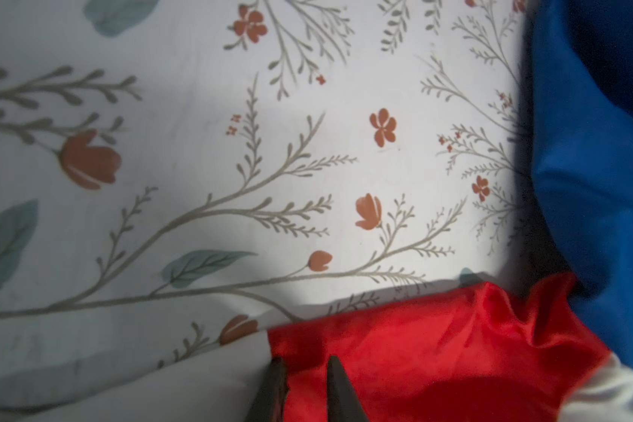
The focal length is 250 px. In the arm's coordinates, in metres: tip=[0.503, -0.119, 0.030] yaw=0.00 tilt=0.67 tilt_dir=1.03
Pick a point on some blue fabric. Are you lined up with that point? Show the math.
Blue fabric: pixel (598, 43)
Where the gripper would land if it went straight down: (300, 364)
Offset right in the picture ~ 0.182 m
Offset up in the picture ~ 0.158 m
Picture right, in the arm's axes = (cos(yaw), sin(yaw)) = (cos(0.00), sin(0.00)) = (1.000, 0.000)
Picture up, in the arm's axes = (-sin(yaw), cos(yaw)) = (0.000, 1.000)
Move = offset right * picture right + offset up * picture up = 0.182 * (1.000, 0.000) + 0.158 * (0.000, 1.000) = (0.182, 0.158) m
New position = tip + move = (0.503, -0.119) + (0.182, 0.158) = (0.685, 0.039) m
Length of the move = sqrt(0.182**2 + 0.158**2) = 0.241 m
Lined up (within 0.02 m)? 0.241 >= 0.02, so no
